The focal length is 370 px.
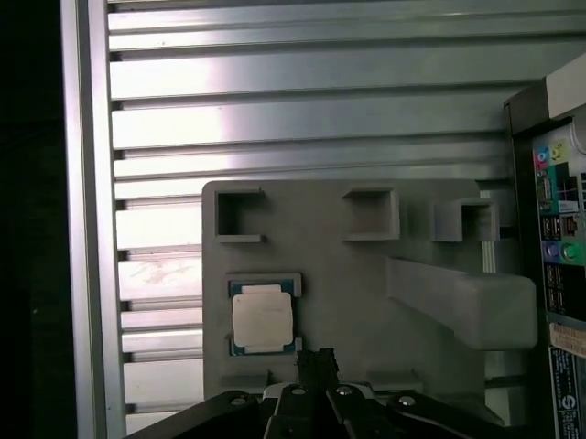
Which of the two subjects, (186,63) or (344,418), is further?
(186,63)

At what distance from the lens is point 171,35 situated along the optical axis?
11.42 inches

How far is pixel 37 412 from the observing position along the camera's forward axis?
3.557 feet

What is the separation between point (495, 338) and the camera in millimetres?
141

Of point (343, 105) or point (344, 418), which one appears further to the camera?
point (343, 105)

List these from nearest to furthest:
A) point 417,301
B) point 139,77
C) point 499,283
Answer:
point 499,283 < point 417,301 < point 139,77

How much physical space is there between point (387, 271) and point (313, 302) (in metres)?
0.062

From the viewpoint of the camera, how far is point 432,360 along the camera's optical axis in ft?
0.922

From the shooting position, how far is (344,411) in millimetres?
101

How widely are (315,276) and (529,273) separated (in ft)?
0.534

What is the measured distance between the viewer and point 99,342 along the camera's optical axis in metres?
0.283

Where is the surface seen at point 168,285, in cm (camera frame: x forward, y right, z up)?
(28.5, -9.6, -4.9)

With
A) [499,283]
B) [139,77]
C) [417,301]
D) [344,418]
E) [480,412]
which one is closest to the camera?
[344,418]

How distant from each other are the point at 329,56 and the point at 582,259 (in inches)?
9.17

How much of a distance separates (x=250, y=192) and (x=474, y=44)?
22.4cm

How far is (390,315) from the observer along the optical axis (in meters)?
0.281

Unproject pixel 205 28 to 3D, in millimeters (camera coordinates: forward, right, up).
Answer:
(291, -69, 157)

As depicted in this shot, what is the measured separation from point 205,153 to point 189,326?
0.452 ft

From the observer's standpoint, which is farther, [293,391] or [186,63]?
[186,63]

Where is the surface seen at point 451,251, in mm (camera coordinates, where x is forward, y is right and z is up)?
(284, 126, -23)

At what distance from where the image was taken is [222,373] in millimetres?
275

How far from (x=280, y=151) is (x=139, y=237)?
0.131 m

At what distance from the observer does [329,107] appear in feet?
0.956
